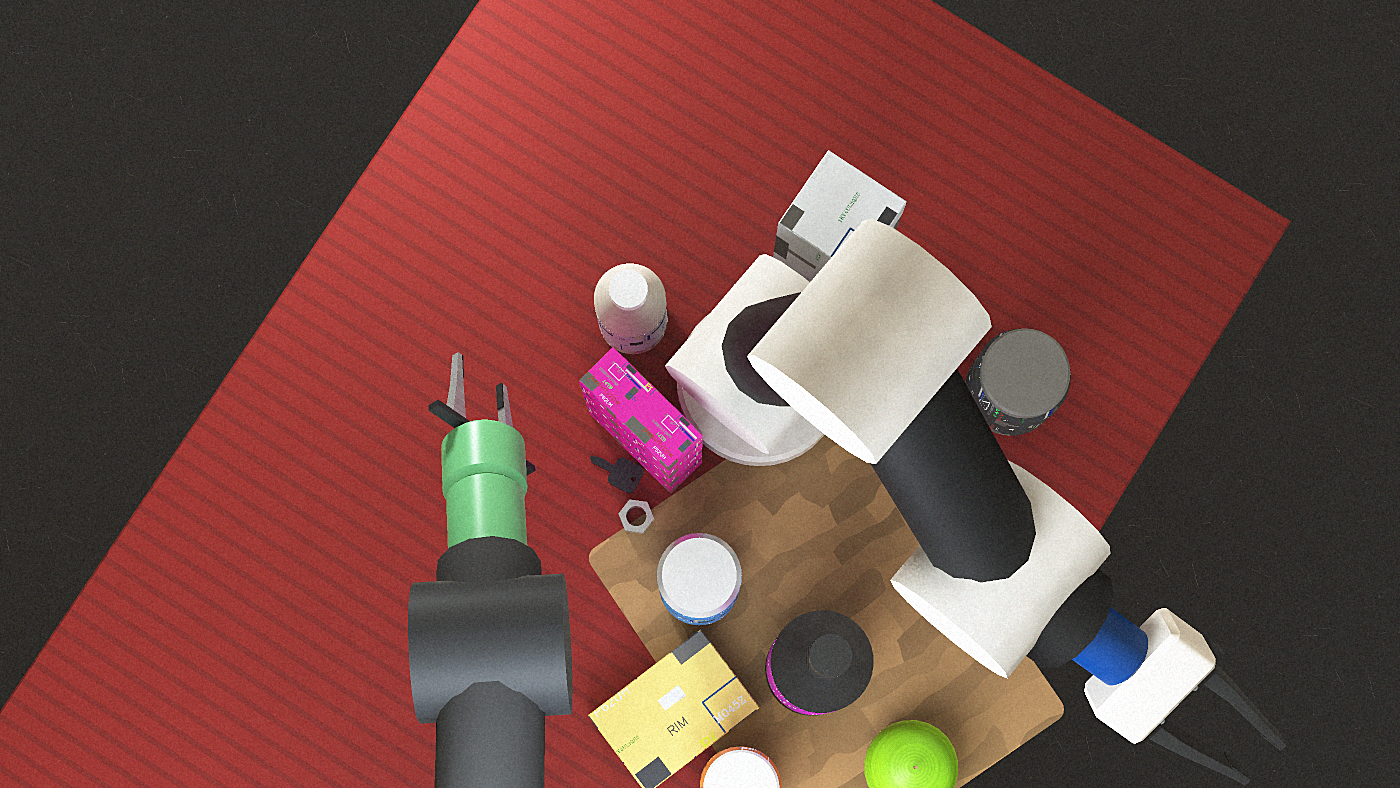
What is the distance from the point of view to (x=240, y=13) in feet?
9.728

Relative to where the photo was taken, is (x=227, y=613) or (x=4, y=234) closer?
(x=227, y=613)

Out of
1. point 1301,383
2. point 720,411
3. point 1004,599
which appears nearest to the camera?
point 1004,599

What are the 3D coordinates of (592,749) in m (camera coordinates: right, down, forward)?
(-0.088, 0.290, 2.034)

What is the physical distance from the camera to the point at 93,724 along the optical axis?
2036 millimetres

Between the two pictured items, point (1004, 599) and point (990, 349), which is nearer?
point (1004, 599)

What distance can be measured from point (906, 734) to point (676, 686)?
0.613ft

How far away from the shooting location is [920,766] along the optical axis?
6.441 ft

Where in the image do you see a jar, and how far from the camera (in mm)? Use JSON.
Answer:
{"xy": [1019, 380], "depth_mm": 1971}

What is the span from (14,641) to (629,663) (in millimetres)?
1096

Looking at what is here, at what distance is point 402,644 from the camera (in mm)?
2045

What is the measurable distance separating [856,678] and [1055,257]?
45.4 cm

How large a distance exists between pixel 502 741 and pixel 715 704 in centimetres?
33.2

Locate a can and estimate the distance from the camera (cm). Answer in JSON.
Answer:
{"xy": [699, 578], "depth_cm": 193.1}

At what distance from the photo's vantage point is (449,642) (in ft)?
5.590

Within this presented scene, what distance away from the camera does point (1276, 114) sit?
2949 millimetres

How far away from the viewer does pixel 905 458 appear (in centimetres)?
158.4

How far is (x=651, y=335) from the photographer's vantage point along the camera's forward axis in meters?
2.017

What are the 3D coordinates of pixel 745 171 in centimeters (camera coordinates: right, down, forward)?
(3.8, -18.8, 210.2)
